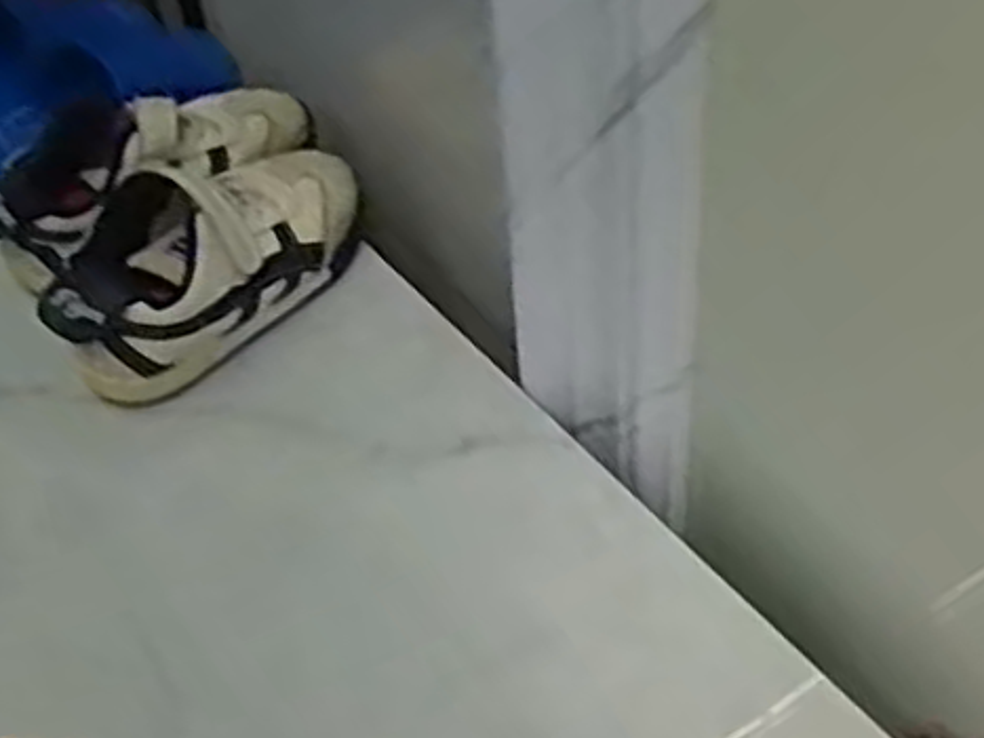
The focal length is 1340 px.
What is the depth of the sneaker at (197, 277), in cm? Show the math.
Opposite edges: (73, 356), (347, 163)
Physical span across the view ≈ 16.3 cm
Span in the image = √((347 - 73)² + (356 - 163)²) = 335 px
Distance from the camera = focal length × physical span / span in the image = 1340 × 16.3 / 335 = 65.2 cm
